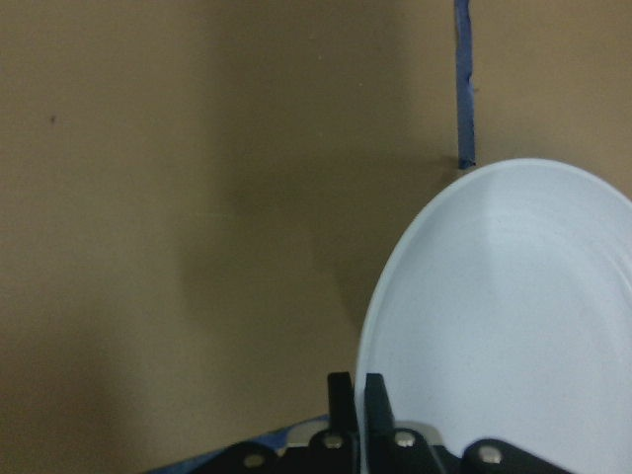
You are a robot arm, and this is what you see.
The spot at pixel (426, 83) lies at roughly 8.8 inches from the camera.
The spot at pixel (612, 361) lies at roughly 8.3 inches from the camera.
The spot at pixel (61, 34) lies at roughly 6.6 inches from the camera.
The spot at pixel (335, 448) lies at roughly 4.1 inches from the camera.
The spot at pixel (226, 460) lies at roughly 4.3 inches from the camera.
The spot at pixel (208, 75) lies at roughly 7.4 inches from the camera.
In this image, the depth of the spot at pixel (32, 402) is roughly 7.1 inches.
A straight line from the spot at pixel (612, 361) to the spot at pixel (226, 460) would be 7.4 inches long.
